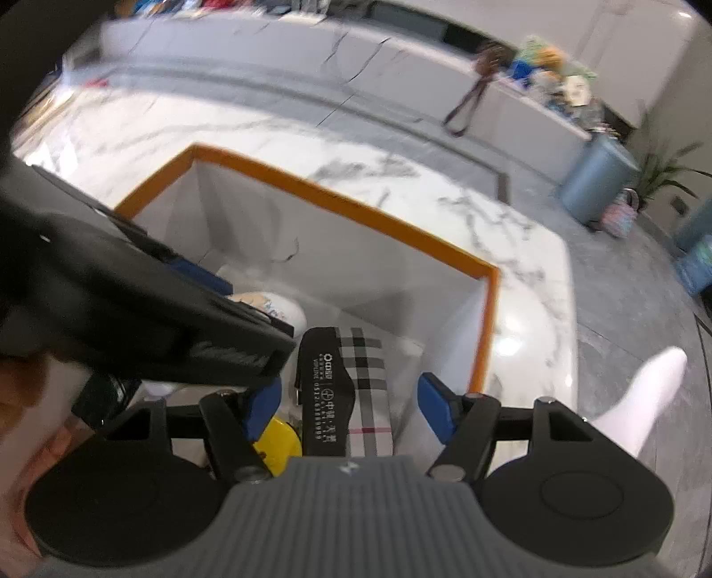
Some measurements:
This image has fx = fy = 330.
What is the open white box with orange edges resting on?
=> The box is on a white marble-patterned table.
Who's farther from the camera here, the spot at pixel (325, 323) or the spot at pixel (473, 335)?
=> spot at pixel (325, 323)
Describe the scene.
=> A gripper reaches over an open white box with orange edges on a marble-patterned table. Inside the box are several items, including a plaid one with a black section and something yellow. Behind it are a grey tiled floor, a cluttered low ledge, a bluish bin and a plant.
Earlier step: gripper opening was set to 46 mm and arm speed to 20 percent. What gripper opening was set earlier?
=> The gripper opening was set to 46 mm.
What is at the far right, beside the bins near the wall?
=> A green leafy plant
